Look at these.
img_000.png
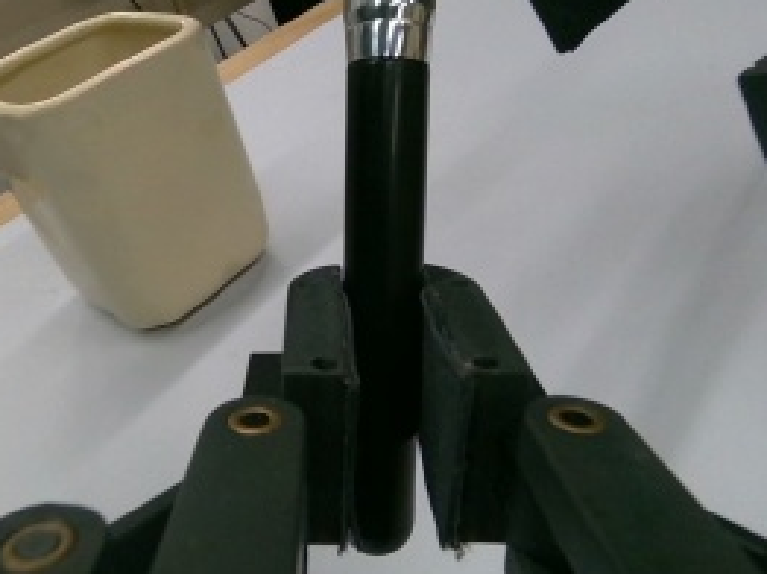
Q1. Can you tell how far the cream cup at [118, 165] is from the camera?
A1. 223 mm

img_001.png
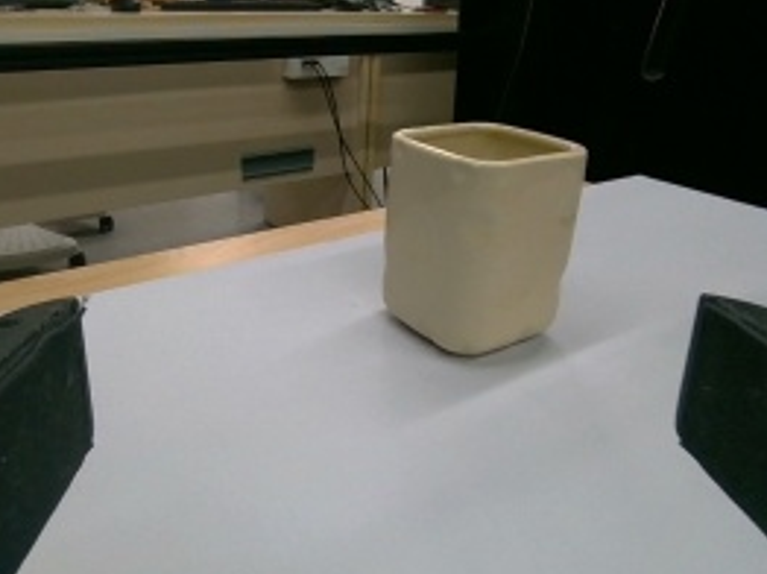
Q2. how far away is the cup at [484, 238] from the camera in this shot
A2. 303 mm

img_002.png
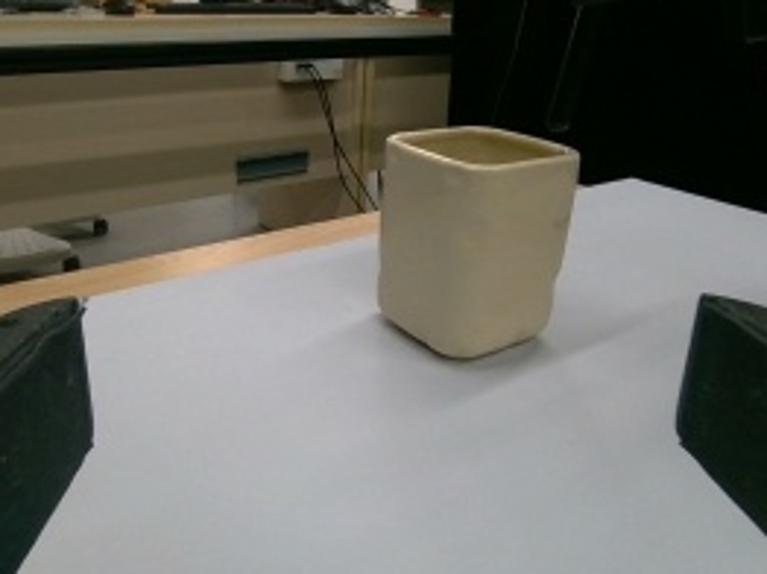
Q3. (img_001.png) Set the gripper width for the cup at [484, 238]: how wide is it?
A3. 97 mm

